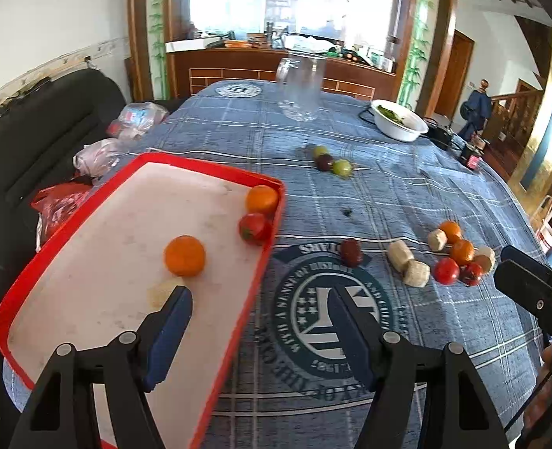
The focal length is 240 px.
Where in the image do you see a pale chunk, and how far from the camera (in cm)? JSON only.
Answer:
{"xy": [161, 291], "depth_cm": 15.9}

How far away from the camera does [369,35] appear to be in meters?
0.970

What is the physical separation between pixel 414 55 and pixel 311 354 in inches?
61.05

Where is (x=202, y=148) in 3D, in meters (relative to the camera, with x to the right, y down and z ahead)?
(-0.109, -0.115, 0.337)

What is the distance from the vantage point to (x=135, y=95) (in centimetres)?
121.5

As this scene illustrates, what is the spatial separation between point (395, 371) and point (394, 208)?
0.298m

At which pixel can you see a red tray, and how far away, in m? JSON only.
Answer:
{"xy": [268, 251], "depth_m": 0.201}

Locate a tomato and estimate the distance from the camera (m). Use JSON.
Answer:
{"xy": [255, 228], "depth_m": 0.219}

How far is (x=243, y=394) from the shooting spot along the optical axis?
141 millimetres

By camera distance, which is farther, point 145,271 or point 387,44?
point 387,44

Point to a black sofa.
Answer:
(19, 135)

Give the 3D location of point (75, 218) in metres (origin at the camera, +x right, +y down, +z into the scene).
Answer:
(-0.213, -0.007, 0.190)

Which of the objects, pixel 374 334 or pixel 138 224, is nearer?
pixel 374 334

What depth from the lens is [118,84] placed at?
44.90 inches

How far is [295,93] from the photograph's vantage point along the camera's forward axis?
449 millimetres

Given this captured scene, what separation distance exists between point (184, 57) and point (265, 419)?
1417 millimetres

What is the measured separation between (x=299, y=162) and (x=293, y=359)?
28.1 centimetres

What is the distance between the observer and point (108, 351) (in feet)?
0.188

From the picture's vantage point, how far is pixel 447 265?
0.219 meters

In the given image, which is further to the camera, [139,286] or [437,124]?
[437,124]

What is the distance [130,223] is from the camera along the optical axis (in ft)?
0.750
